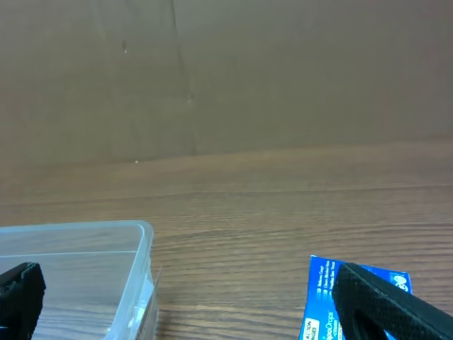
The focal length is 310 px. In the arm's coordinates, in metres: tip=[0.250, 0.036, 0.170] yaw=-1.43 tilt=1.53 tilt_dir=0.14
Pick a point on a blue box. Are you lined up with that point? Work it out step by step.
Blue box: pixel (324, 325)
Where the gripper would land if lowered straight down: below the picture
Offset right in the picture ≈ 0.087 m
Offset up in the picture ≈ 0.089 m
Picture right, in the arm's axes = (cos(yaw), sin(yaw)) = (cos(-1.43), sin(-1.43)) = (0.140, -0.990)
Picture up, in the arm's axes = (-sin(yaw), cos(yaw)) = (0.990, 0.140)
Move = offset right × picture right + offset up × picture up = 0.087 × (0.140, -0.990) + 0.089 × (0.990, 0.140) = (0.100, -0.074) m
New position = tip + move = (0.250, 0.036) + (0.100, -0.074) = (0.350, -0.038) m
Distance to move = √(0.100² + (-0.074)²) = 0.124 m
Lined up (within 0.02 m)? 0.124 ≥ 0.02, so no
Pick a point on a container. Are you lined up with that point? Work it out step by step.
Container: pixel (91, 255)
Where the gripper would land if lowered straight down: below the picture
Offset right in the picture ≈ -0.113 m
Offset up in the picture ≈ 0.164 m
Picture right, in the arm's axes = (cos(yaw), sin(yaw)) = (cos(-1.43), sin(-1.43)) = (0.140, -0.990)
Picture up, in the arm's axes = (-sin(yaw), cos(yaw)) = (0.990, 0.140)
Move = offset right × picture right + offset up × picture up = -0.113 × (0.140, -0.990) + 0.164 × (0.990, 0.140) = (0.147, 0.135) m
New position = tip + move = (0.250, 0.036) + (0.147, 0.135) = (0.397, 0.171) m
Distance to move = √(0.147² + 0.135²) = 0.200 m
Lined up (within 0.02 m)? 0.200 ≥ 0.02, so no
